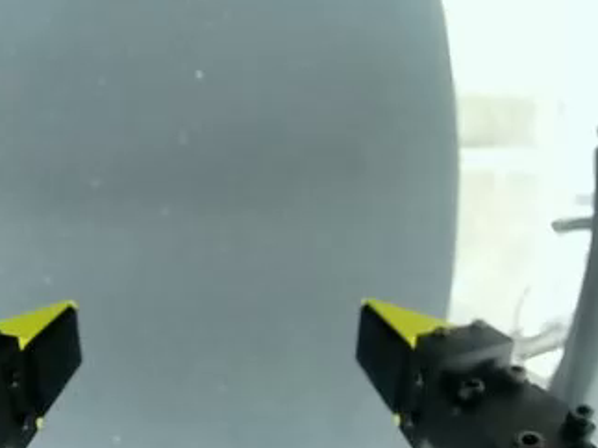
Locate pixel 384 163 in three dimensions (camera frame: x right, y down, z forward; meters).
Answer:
(0.078, -0.052, 0.349)

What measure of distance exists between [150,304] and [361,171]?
0.221 meters

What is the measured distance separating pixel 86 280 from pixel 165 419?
165 millimetres

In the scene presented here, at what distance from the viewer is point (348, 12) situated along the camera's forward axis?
32.1 centimetres

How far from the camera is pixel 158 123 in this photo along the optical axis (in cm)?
30.3

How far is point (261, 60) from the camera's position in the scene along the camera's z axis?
0.312m

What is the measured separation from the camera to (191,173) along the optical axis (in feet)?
1.036

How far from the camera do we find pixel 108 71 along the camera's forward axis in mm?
286

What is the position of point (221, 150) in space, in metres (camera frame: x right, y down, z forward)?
(-0.064, -0.061, 0.318)

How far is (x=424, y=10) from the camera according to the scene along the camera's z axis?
33.6 centimetres

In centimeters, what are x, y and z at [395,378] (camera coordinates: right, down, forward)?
(2.6, 3.9, 9.3)

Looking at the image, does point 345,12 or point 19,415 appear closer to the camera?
point 19,415

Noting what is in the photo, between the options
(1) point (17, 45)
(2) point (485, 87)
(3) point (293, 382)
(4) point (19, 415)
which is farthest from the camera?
(2) point (485, 87)

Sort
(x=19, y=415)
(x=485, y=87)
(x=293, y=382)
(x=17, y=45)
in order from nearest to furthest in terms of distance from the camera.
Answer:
(x=19, y=415) → (x=17, y=45) → (x=293, y=382) → (x=485, y=87)

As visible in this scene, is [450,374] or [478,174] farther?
[478,174]

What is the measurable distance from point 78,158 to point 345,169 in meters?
0.233

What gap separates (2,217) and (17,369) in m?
0.297

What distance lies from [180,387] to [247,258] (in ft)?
0.482

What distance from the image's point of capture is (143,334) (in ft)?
1.086

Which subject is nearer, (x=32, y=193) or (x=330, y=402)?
(x=32, y=193)

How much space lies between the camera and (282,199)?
13.20 inches

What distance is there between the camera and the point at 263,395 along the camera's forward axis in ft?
1.197

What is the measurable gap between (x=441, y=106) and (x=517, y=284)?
46.65 inches
